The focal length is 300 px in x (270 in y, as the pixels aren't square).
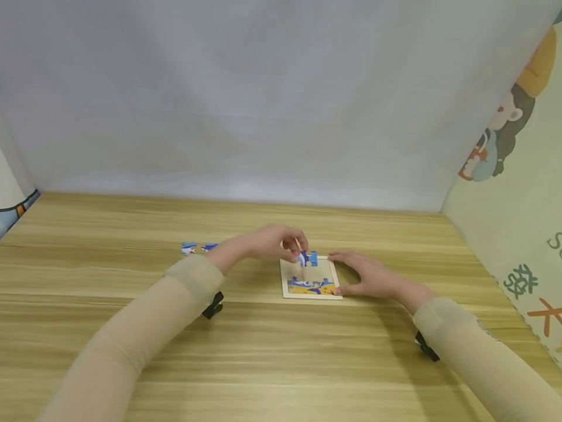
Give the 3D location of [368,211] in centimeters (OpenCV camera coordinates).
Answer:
(21.4, 0.1, 75.9)

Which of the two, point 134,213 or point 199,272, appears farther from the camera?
point 134,213

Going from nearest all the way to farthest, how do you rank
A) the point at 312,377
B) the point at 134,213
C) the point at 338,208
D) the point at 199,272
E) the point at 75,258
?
the point at 199,272 < the point at 312,377 < the point at 75,258 < the point at 134,213 < the point at 338,208

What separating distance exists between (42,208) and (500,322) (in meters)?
0.949

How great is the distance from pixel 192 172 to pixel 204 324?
383 mm

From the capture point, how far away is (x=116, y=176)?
2.186ft

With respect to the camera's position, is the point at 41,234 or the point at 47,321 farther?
the point at 41,234

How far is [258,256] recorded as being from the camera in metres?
0.476

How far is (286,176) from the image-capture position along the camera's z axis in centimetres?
71.9

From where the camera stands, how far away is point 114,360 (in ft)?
0.898

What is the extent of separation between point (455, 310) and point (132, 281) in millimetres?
504

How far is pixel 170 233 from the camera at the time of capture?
2.055 feet

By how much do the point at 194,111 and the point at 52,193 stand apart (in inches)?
16.11

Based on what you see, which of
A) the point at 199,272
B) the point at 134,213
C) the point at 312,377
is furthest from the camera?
the point at 134,213

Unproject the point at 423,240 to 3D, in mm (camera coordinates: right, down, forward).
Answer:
(322, 73, 712)

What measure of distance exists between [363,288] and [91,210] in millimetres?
604

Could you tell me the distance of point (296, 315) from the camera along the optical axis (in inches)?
20.55

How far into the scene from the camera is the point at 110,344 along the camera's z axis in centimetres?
28.4

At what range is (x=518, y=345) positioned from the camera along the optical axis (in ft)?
1.731

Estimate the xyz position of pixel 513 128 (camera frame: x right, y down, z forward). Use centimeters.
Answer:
(44.6, -17.6, 62.0)

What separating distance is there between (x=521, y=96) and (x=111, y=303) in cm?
85.0

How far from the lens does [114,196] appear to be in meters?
0.696

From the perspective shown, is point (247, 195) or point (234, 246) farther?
point (247, 195)
